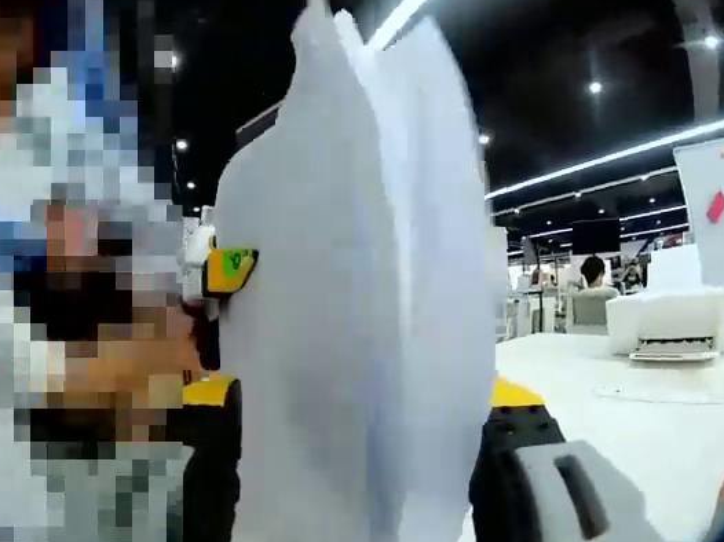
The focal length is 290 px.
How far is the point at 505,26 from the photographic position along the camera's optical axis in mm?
1548

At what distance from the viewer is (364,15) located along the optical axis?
1.339 m

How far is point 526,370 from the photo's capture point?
0.459m

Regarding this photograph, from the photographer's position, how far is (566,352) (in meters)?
0.502

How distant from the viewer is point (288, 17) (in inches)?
61.48

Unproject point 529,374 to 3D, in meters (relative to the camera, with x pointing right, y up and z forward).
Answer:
(0.299, -0.190, 0.434)

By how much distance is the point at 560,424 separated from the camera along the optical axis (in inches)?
9.91

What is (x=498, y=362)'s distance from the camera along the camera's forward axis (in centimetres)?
53.5

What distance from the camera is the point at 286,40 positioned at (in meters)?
1.814

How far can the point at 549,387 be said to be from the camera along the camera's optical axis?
36.4 cm
